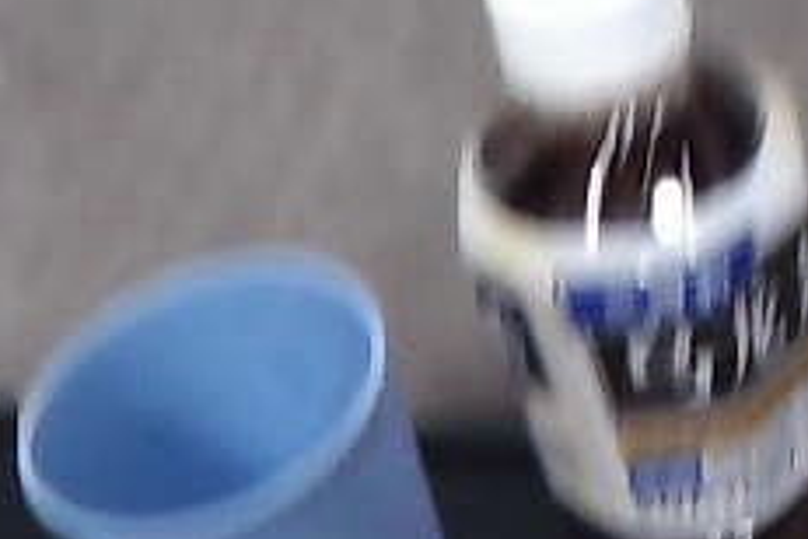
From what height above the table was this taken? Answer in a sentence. It's 13.2 inches up.
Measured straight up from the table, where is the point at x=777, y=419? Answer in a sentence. It's 4.7 inches up.
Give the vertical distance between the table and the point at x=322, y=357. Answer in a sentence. Its height is 3.4 inches.
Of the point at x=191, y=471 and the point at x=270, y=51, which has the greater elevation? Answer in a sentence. It's the point at x=191, y=471.
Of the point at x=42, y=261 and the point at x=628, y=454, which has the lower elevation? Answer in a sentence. It's the point at x=42, y=261.
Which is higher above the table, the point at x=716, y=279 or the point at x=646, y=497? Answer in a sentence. The point at x=716, y=279 is higher.
